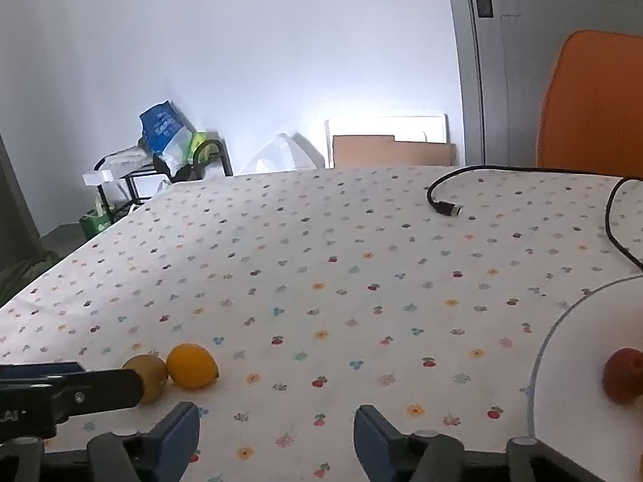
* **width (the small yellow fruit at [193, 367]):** 0.025m
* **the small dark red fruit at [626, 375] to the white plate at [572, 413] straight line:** 0.041m
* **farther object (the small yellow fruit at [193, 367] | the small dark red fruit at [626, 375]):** the small yellow fruit
